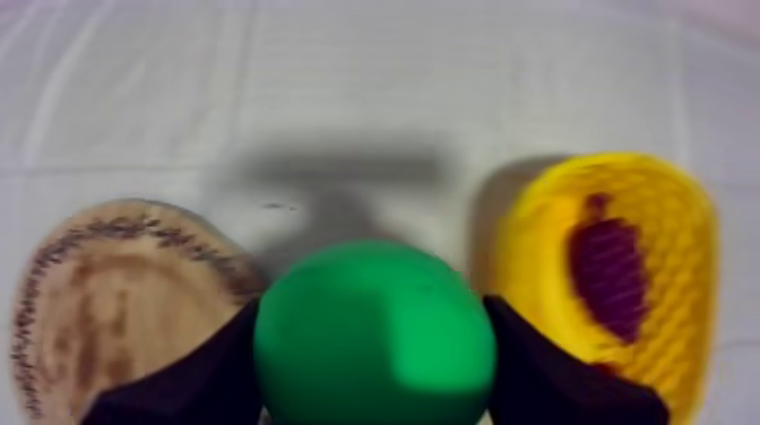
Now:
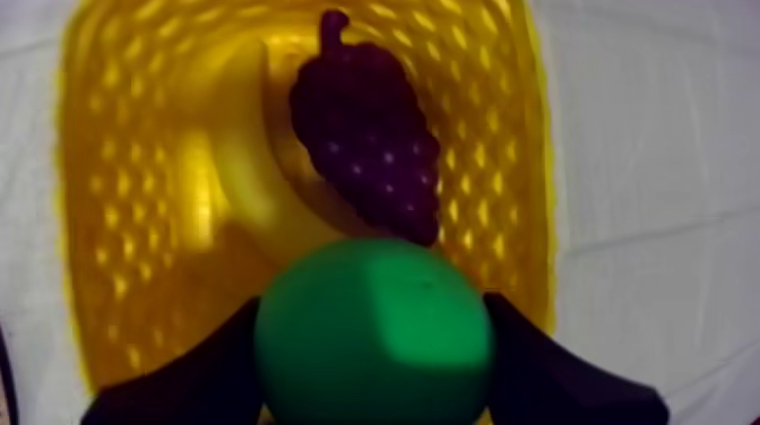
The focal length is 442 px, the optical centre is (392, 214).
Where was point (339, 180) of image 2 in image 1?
[602, 308]
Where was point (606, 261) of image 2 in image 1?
[718, 361]
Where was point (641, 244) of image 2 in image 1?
[740, 351]
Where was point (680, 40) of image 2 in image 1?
out of view
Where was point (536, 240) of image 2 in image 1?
[705, 348]
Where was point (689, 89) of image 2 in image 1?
out of view
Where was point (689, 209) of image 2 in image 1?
out of view
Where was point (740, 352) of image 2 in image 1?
out of view
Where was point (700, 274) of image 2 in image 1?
out of view
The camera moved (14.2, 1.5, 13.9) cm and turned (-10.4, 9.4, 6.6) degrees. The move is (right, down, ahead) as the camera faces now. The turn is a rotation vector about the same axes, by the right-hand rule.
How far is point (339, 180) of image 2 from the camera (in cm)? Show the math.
Same point in image 1: (602, 308)
Lens distortion: too large to triangulate
Depth by eye ≈ 21.1 cm
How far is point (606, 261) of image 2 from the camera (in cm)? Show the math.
Same point in image 1: (718, 361)
Lens distortion: too large to triangulate
Depth by eye ≈ 29.2 cm
